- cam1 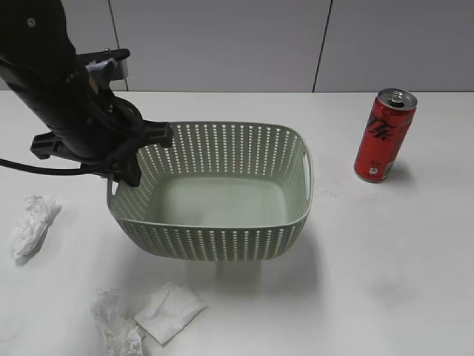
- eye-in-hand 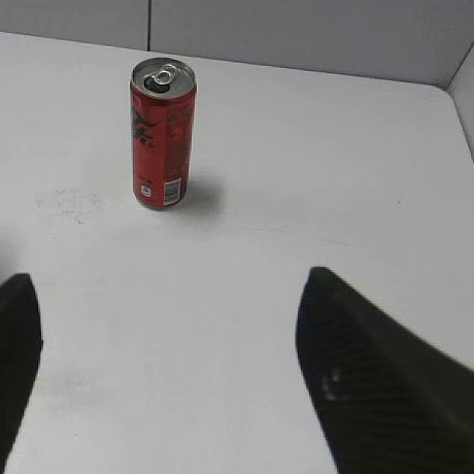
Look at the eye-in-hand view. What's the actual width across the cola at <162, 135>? ~5.2cm
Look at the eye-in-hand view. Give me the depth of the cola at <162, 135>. ~42.3cm
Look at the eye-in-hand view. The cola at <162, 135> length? ~14.4cm
